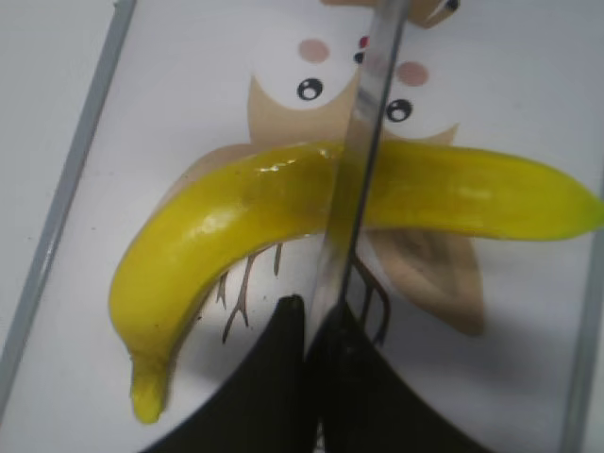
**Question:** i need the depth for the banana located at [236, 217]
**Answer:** 0.157 metres

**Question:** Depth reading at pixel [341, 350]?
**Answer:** 0.091 metres

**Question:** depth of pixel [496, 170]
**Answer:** 0.161 metres

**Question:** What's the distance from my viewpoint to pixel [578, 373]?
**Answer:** 0.183 metres

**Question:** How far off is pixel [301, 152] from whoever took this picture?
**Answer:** 0.168 metres

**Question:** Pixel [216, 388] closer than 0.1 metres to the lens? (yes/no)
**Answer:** No

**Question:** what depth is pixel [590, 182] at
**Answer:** 0.186 metres

